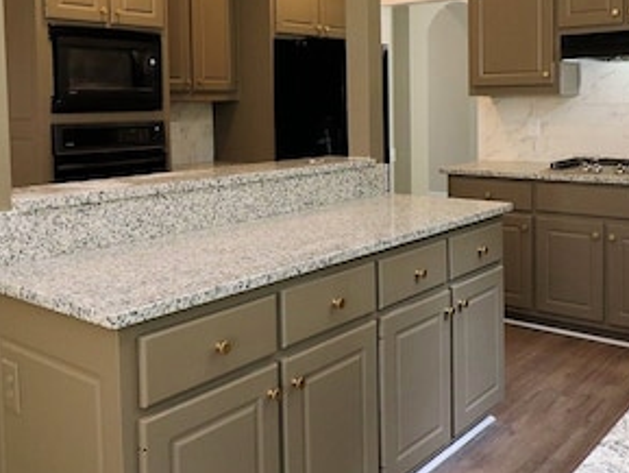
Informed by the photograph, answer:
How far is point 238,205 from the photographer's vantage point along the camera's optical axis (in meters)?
2.57

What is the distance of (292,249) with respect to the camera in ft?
6.85

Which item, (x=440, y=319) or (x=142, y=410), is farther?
(x=440, y=319)

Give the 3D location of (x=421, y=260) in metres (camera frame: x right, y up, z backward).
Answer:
(0.36, -0.08, -2.44)

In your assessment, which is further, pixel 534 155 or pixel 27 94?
pixel 534 155

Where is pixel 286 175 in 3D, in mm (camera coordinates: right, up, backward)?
(-106, 236, -2741)

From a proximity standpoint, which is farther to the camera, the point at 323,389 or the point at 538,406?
the point at 538,406

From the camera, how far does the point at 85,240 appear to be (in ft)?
6.96

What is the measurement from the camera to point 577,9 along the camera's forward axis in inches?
153

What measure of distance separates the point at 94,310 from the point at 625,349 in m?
3.11

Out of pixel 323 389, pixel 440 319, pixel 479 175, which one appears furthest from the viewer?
pixel 479 175

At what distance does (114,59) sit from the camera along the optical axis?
3802mm

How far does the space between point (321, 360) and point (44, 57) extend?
7.70 ft

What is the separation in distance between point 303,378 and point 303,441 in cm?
17

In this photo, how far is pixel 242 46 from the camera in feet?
15.5

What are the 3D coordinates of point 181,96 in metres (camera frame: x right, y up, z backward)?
(-0.83, 0.88, -4.50)

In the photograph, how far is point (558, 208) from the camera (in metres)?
3.88

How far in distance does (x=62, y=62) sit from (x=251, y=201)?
5.25ft

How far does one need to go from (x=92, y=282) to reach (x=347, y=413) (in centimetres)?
85

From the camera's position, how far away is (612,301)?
3807mm

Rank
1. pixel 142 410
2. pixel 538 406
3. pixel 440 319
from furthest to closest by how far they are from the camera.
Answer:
1. pixel 538 406
2. pixel 440 319
3. pixel 142 410

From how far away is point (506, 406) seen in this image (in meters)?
3.18

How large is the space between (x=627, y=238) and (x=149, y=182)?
2.50m
